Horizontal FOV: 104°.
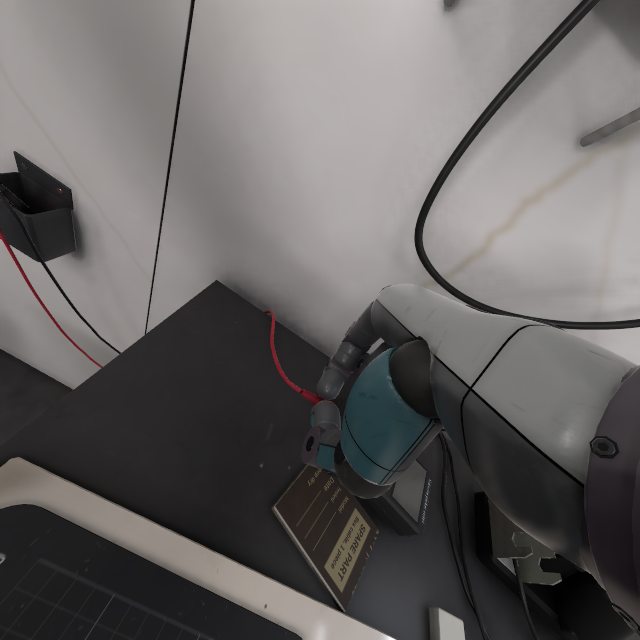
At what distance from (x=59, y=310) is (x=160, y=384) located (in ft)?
1.571

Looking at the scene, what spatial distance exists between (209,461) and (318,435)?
98mm

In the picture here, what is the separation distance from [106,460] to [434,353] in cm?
20.9

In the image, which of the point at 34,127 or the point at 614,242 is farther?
the point at 34,127

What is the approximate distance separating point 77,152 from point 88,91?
7.0 centimetres

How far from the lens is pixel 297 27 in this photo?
167mm

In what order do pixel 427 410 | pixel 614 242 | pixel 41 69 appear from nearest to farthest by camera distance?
pixel 427 410
pixel 614 242
pixel 41 69

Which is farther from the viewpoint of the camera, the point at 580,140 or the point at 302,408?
the point at 302,408

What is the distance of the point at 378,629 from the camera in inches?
7.24

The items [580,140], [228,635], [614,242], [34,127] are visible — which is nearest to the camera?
[228,635]

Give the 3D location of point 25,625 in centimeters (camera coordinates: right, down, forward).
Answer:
(-13.0, 13.5, 10.9)

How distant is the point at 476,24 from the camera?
146 millimetres

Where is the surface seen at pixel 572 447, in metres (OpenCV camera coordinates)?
(0.051, 0.026, 0.050)

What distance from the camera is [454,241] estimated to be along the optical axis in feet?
0.711

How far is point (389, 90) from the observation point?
0.172 m

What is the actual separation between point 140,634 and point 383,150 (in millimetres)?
328

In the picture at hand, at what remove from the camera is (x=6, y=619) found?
108 mm

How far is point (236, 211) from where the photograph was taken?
0.845 feet

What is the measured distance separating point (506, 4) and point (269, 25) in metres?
0.145

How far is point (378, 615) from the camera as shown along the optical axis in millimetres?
189

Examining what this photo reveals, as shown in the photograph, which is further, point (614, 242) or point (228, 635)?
point (614, 242)

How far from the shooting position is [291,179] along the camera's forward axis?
224mm

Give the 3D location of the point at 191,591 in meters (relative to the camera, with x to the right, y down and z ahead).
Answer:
(-0.073, 0.154, 0.140)
